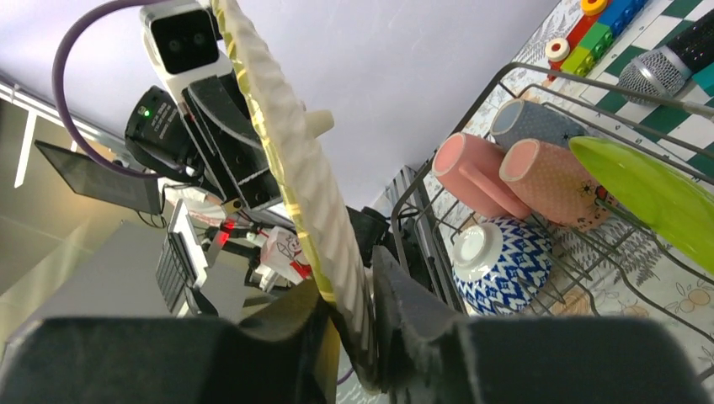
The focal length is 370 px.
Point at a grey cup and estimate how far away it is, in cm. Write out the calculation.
Position in the image: (530, 122)
Edge pixels: (491, 126), (575, 122)
Apparent span = sqrt((575 - 491)^2 + (126 - 122)^2) = 84 px
Real span: about 8.2 cm
Distance = focal length * real span / apparent span = 370 * 8.2 / 84 = 36.1 cm
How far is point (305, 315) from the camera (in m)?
0.076
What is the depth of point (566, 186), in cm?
31.0
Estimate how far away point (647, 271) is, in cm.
29.7
